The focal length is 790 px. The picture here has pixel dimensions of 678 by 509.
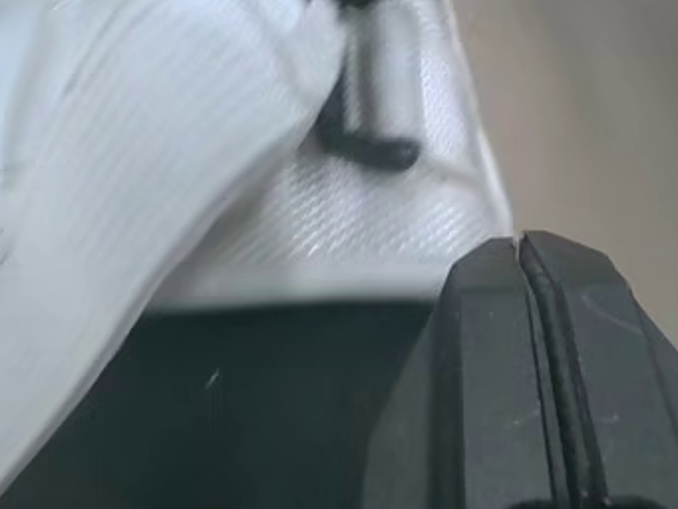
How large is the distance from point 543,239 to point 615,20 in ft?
0.39

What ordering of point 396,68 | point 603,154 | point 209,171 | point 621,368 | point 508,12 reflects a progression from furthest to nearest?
point 508,12 → point 603,154 → point 396,68 → point 209,171 → point 621,368

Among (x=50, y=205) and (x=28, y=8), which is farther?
(x=28, y=8)

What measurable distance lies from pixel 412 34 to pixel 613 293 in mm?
60

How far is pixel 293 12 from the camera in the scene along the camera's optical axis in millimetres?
98

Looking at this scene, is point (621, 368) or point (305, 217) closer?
point (621, 368)

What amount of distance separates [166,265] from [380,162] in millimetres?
30

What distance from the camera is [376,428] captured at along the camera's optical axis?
0.07m

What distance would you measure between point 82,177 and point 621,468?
6.3cm

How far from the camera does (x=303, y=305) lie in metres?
0.09

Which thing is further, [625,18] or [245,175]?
[625,18]

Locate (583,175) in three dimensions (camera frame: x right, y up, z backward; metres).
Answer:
(0.049, 0.016, -0.151)

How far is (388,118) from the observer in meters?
0.10

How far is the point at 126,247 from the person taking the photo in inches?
3.30

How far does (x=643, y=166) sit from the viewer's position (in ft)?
0.49

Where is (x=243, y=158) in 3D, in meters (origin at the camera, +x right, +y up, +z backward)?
(-0.010, 0.010, -0.084)

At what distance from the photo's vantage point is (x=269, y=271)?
0.294 ft

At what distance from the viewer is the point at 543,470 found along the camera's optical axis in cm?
5.8

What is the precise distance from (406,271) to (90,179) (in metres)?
0.04

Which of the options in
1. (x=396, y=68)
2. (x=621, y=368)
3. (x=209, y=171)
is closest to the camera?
(x=621, y=368)

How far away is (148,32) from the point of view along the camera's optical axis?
0.09 metres

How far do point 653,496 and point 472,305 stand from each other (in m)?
0.02

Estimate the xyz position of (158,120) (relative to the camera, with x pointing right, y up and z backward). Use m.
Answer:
(-0.019, 0.014, -0.086)
